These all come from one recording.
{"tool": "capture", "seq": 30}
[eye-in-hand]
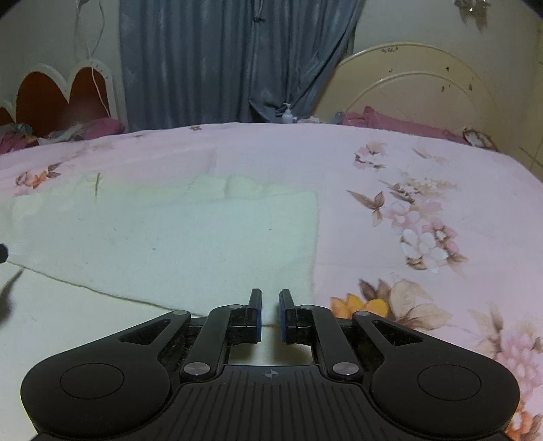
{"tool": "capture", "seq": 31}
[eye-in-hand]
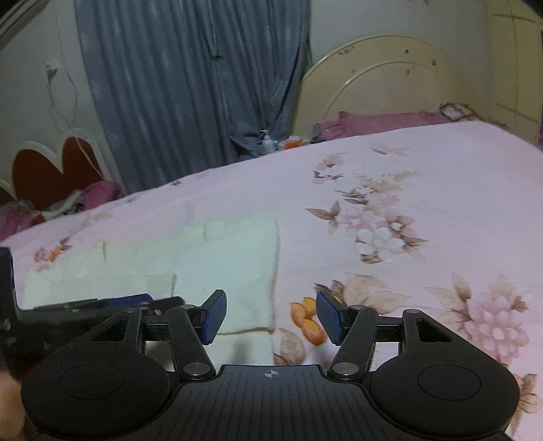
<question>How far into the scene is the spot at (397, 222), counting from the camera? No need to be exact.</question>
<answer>About 30 centimetres.</answer>
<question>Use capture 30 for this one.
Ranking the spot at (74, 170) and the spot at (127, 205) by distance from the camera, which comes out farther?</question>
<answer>It's the spot at (74, 170).</answer>
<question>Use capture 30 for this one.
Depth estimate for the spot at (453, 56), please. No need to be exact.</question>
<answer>About 104 centimetres.</answer>
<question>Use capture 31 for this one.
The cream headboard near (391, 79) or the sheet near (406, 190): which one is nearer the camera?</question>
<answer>The sheet is the nearer one.</answer>
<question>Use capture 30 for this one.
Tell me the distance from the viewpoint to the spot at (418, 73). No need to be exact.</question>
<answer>Roughly 118 centimetres from the viewpoint.</answer>
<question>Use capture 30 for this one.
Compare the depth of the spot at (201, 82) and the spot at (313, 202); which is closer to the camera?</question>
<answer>The spot at (313, 202), it seems.</answer>
